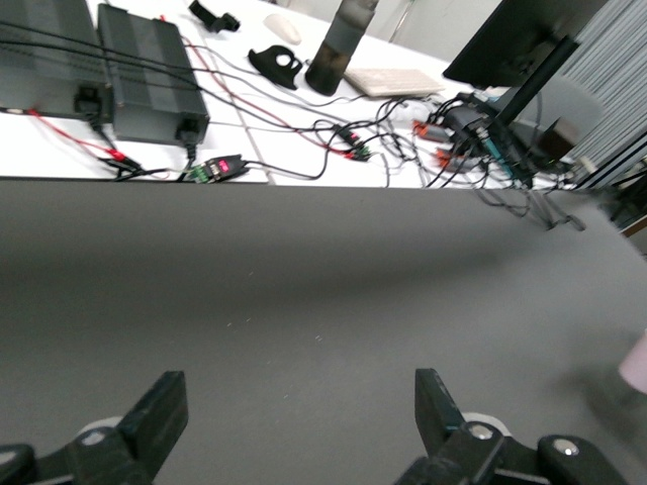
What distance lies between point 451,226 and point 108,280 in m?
0.595

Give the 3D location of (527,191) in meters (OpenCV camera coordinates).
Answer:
(0.539, -0.149, 1.049)

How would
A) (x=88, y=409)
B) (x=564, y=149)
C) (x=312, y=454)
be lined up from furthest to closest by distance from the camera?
(x=564, y=149)
(x=312, y=454)
(x=88, y=409)

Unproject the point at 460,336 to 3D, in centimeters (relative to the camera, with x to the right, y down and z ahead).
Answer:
(19.8, 13.4, 57.8)

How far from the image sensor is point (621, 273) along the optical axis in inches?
40.03

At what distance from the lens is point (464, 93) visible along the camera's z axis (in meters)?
1.326

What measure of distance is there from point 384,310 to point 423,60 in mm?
1188

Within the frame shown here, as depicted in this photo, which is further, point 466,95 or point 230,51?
point 466,95

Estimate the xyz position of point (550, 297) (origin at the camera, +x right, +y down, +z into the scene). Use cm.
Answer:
(44.2, 10.1, 76.9)

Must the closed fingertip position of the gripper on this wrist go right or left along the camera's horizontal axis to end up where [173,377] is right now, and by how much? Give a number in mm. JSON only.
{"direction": "left", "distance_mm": 46}

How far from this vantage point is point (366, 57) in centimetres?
115.2

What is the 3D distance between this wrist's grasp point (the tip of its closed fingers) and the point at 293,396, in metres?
0.258

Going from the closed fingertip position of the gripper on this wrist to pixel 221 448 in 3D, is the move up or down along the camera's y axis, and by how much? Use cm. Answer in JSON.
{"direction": "down", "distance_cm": 11.7}

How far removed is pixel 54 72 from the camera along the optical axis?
18.02 inches

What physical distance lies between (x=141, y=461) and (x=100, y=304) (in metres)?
0.304

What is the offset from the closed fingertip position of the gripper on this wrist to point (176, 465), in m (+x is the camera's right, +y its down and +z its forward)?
(-0.114, 0.119, 0.157)

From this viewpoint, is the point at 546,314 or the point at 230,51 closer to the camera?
the point at 546,314

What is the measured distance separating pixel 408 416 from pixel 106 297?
0.351 m

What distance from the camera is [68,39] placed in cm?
49.8

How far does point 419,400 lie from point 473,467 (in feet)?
0.181

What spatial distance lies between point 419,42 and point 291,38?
70.80 inches

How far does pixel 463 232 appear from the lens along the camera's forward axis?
2.515ft

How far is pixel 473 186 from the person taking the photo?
0.922 metres

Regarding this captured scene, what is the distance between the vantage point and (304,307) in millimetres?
482

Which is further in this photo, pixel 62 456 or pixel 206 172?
pixel 206 172

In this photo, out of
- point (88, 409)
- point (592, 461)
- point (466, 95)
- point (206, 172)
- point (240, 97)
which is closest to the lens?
point (592, 461)

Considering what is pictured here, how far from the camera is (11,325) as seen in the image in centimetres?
32.8
